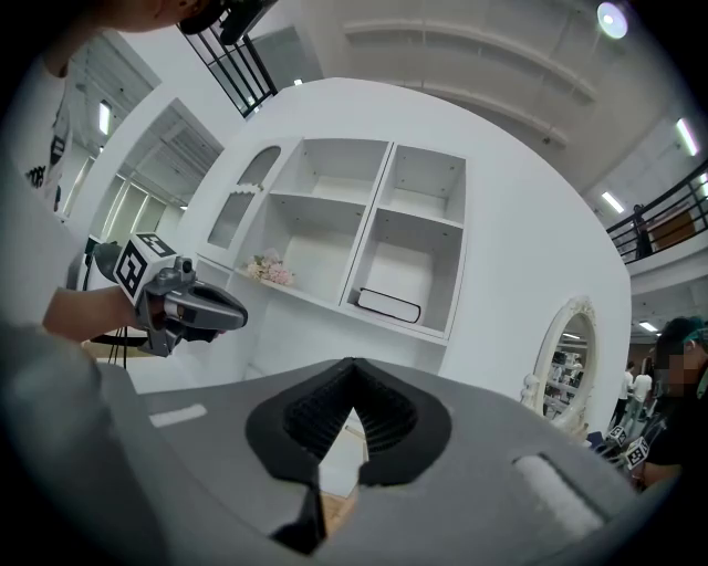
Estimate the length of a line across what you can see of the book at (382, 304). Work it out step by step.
Actual span ≈ 15.9 cm
Edge pixels: (358, 296), (420, 316)
Span in the image = √((420 - 358)² + (316 - 296)²) = 65 px
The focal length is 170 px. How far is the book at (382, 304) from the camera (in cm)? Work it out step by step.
Distance from the camera = focal length · actual span / span in the image = 170 · 15.9 / 65 = 41.6 cm
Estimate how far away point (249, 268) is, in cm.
46.2
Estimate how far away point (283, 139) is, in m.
0.590
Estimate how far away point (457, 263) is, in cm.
40.4
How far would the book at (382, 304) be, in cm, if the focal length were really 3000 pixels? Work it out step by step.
Distance from the camera = focal length · actual span / span in the image = 3000 · 15.9 / 65 = 733.8 cm
